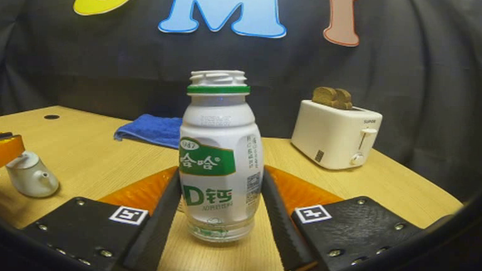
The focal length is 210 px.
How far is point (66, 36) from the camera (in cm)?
57.5
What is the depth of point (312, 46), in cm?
51.1
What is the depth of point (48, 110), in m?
0.584
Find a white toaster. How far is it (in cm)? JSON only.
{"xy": [336, 135], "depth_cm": 34.0}
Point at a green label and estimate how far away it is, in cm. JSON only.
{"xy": [219, 160], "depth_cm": 11.5}
